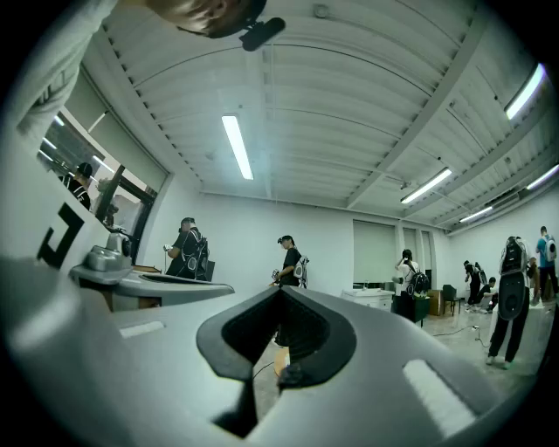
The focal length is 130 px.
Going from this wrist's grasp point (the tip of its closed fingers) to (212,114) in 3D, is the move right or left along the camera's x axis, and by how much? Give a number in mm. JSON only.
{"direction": "left", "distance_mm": 905}

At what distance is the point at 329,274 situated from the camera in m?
2.64

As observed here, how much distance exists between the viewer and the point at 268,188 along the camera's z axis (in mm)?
2652

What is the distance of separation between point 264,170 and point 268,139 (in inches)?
23.38

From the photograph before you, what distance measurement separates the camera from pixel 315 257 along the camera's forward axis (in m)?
2.76

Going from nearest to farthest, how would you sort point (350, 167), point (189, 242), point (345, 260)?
1. point (189, 242)
2. point (350, 167)
3. point (345, 260)

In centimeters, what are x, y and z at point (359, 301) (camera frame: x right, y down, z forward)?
(145.7, 149.3, 201.0)

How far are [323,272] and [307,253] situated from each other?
1.807 ft

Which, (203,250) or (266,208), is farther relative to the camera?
(266,208)

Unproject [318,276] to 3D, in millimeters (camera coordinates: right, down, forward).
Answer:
(800, 1174, 2630)

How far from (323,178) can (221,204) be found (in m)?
2.45

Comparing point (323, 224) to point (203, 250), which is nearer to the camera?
point (203, 250)

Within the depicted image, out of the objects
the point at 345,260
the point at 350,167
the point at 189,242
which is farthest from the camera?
the point at 345,260

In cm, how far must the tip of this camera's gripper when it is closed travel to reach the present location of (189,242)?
166.4

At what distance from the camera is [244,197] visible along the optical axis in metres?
3.20

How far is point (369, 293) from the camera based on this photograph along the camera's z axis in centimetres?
204.4

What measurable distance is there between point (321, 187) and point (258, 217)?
155.5 cm

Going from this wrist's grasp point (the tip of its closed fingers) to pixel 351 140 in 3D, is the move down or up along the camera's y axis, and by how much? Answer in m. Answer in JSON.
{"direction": "up", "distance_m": 1.156}

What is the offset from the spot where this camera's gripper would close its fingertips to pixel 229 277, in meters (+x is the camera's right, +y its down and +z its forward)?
(-1.087, 1.141, 2.476)

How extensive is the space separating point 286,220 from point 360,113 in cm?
239.8

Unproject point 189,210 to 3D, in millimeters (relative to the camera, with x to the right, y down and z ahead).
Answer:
(-2212, -253, 2846)

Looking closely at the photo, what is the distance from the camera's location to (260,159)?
200.2 cm

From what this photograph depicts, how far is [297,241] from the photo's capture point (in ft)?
9.43

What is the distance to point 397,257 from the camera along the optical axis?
9.252ft

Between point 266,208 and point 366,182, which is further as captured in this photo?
point 266,208

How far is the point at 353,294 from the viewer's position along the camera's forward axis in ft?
6.89

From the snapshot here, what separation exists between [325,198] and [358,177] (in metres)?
0.97
